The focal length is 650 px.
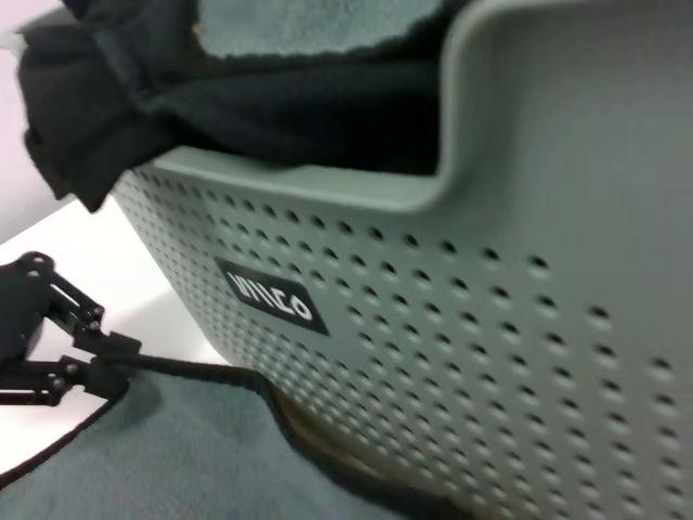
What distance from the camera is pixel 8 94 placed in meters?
0.65

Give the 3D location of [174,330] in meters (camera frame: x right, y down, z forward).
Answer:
(-0.135, 0.052, 0.497)

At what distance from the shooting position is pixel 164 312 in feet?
1.72

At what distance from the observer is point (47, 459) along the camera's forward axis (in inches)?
15.86

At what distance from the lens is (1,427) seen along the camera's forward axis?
46.1 centimetres

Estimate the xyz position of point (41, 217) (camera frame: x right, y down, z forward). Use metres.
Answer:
(-0.330, -0.047, 0.700)

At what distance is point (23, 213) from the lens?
687mm

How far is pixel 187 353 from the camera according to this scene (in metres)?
0.47

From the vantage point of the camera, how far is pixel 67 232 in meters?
0.69

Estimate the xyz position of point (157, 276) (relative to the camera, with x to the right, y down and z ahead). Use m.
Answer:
(-0.172, 0.013, 0.577)

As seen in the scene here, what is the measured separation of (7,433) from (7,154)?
325 mm

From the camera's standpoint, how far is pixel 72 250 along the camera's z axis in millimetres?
658

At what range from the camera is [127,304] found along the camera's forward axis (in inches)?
21.80
